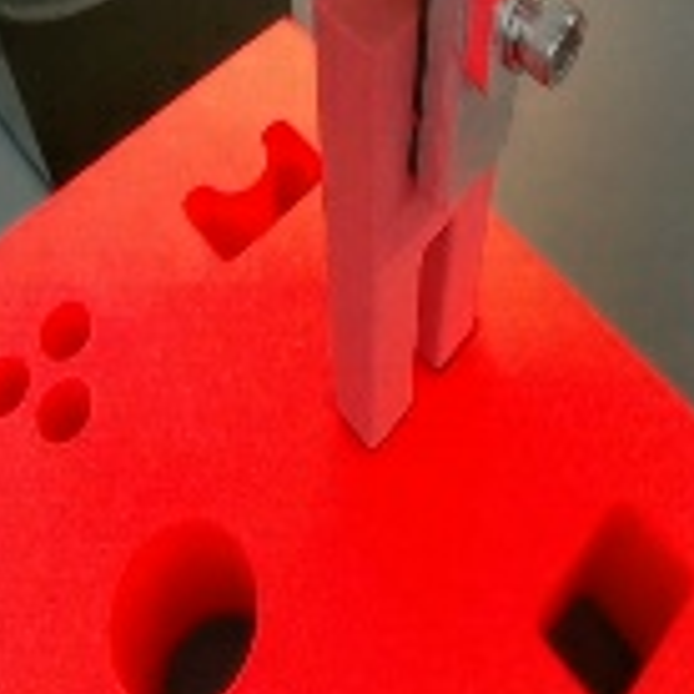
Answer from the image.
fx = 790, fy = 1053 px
Question: For the spot at pixel (681, 67) and the spot at pixel (52, 369), whose distance to the camera is larger?
Answer: The spot at pixel (681, 67)

Question: Is it the spot at pixel (545, 530) or the spot at pixel (203, 67) that's farther from the camera?
Answer: The spot at pixel (203, 67)

Question: Find the distance between the spot at pixel (314, 470) and the camera. Report lengths in centimetres. Round it.
Answer: 20 cm

